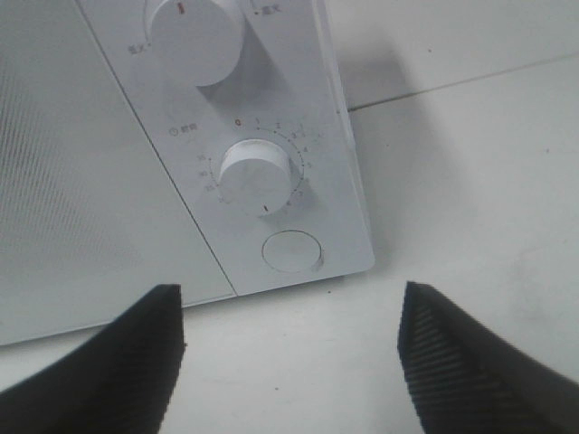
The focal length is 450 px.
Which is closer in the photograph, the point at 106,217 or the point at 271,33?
the point at 271,33

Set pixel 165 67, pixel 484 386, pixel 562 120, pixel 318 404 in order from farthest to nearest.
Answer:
pixel 562 120, pixel 318 404, pixel 165 67, pixel 484 386

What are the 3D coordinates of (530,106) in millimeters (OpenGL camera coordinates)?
(223, 86, -423)

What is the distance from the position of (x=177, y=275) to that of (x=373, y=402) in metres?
0.142

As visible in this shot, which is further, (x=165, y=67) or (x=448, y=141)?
(x=448, y=141)

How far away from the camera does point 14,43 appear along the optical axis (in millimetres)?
205

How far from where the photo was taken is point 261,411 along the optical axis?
0.825 ft

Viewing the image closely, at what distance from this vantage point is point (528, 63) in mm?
488

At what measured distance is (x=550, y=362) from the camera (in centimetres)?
22.9

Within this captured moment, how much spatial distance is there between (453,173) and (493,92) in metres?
0.141

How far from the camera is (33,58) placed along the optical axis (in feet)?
0.686

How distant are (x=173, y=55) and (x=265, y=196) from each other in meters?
0.081

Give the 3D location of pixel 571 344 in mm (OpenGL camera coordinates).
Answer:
(144, -74, -233)

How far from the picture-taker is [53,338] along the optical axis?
0.341m

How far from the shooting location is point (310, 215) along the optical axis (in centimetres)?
25.8

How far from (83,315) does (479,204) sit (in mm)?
296

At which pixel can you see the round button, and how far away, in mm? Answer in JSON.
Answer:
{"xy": [292, 251], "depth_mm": 276}

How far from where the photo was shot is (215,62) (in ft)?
0.617
